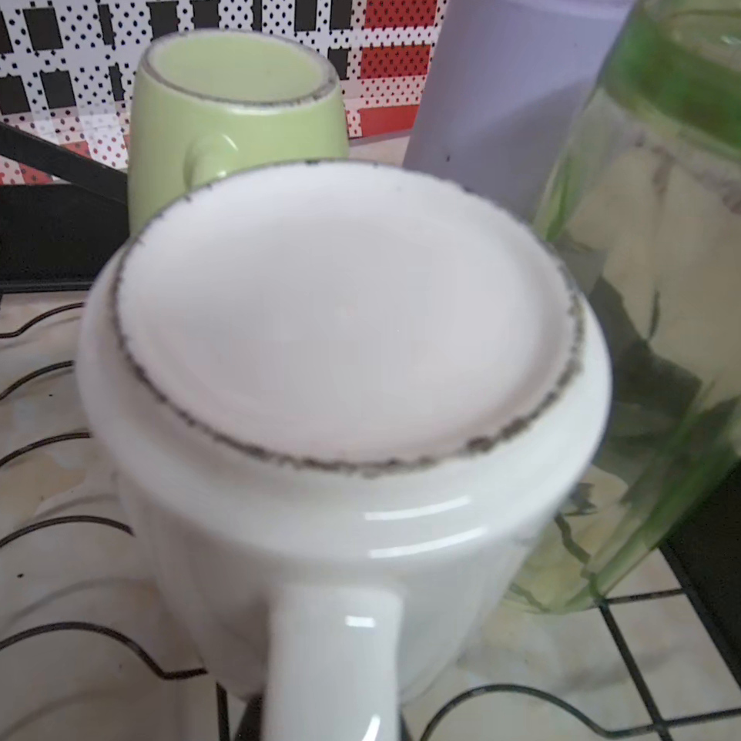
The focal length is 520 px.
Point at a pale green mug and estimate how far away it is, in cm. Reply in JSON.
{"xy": [239, 103], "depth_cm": 13.8}
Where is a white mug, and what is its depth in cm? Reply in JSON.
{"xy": [347, 370], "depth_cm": 6.6}
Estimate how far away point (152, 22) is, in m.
0.36
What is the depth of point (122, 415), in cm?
6.5
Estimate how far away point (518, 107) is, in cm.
14.5
